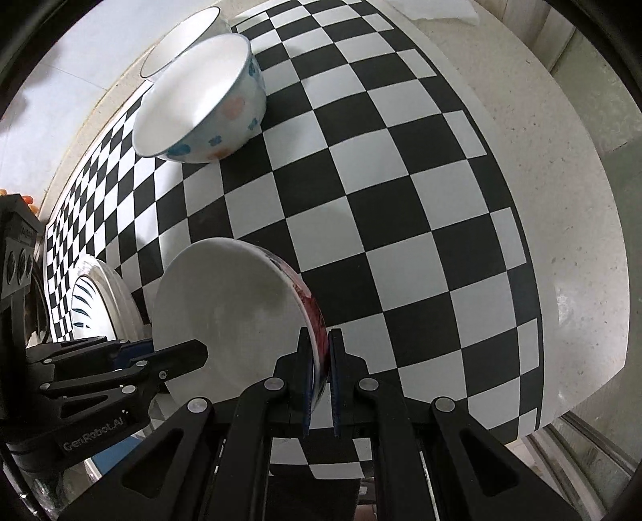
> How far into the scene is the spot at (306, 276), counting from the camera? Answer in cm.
The spot at (306, 276) sits about 15.8 centimeters away.
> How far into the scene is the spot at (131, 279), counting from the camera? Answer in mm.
213 millimeters, roughly.
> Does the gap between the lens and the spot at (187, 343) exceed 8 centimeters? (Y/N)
Y
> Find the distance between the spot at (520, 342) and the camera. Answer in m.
The camera is 0.121 meters from the spot at (520, 342).
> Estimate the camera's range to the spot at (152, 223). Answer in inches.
Roughly 7.9 inches.
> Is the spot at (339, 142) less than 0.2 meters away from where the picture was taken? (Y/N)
Y
